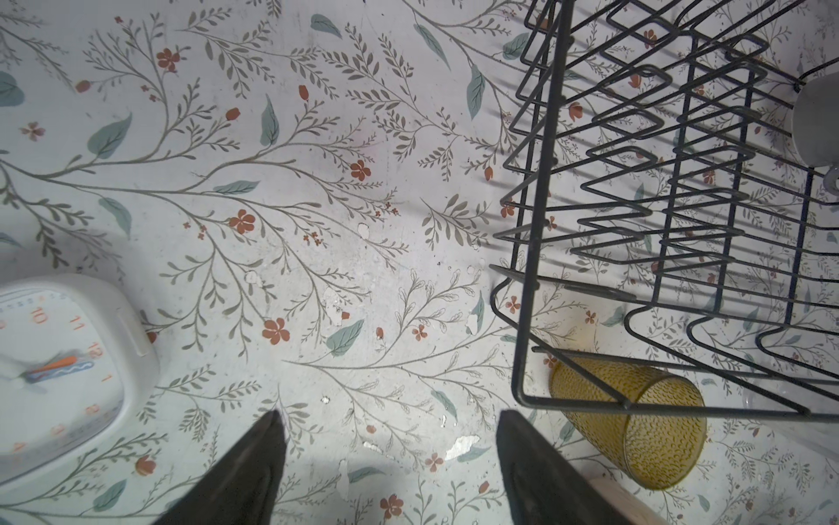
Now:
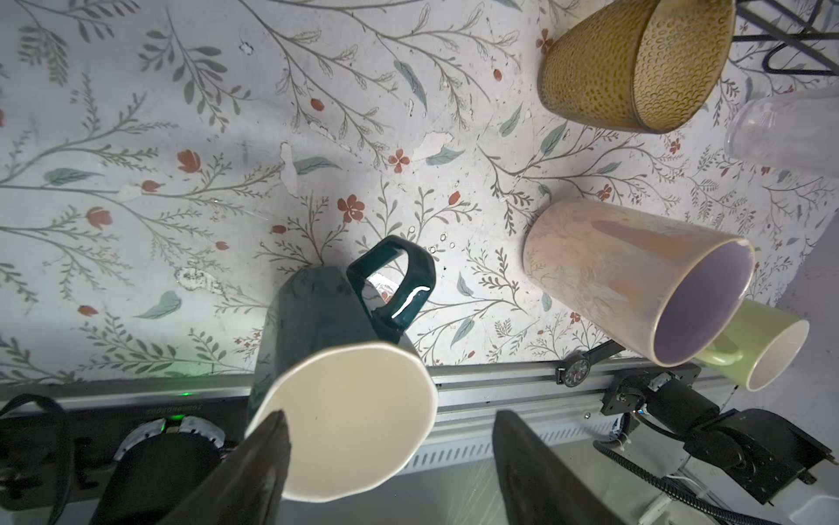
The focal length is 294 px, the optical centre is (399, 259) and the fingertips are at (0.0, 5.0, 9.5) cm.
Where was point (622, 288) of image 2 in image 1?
out of view
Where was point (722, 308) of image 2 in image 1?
out of view
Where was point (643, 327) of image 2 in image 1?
out of view
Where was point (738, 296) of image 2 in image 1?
out of view
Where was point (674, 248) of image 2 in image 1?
out of view
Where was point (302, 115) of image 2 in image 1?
[358, 438]
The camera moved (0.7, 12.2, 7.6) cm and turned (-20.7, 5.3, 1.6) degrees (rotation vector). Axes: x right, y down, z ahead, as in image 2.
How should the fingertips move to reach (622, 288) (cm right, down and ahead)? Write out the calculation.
In image 1: out of view, so can't triangulate
Depth ~ 18.5 cm
Right of the camera = (x - centre x) * depth / focal length = (622 - 399) * 18.5 / 294 = 14.0 cm
Down from the camera = (y - centre y) * depth / focal length = (288 - 259) * 18.5 / 294 = 1.8 cm
From the fingertips = (right, down, depth) - fingertips = (14.0, 1.8, 18.5) - (0.0, 5.0, 9.5) = (14.0, -3.2, 9.0) cm
Between the fingers? no
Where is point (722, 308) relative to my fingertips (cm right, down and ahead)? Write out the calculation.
In image 1: out of view, so can't triangulate
Depth ~ 19.7 cm
Right of the camera ~ 21.8 cm
Down from the camera ~ 3.1 cm
From the fingertips = (right, down, depth) - fingertips = (21.8, 3.1, 19.7) - (0.0, 5.0, 9.5) = (21.8, -1.9, 10.2) cm
Between the fingers? no
